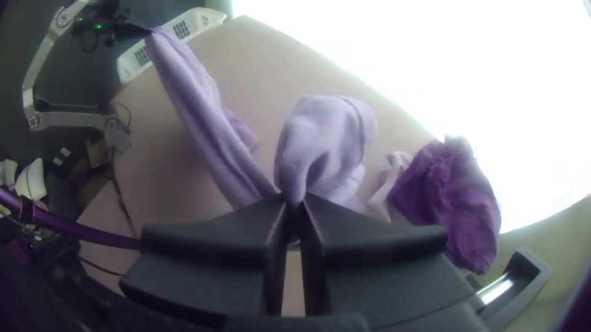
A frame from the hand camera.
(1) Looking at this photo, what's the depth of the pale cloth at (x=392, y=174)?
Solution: 37.7 cm
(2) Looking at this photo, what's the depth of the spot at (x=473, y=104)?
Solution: 47.0 cm
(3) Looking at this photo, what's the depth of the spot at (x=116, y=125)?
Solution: 44.7 cm
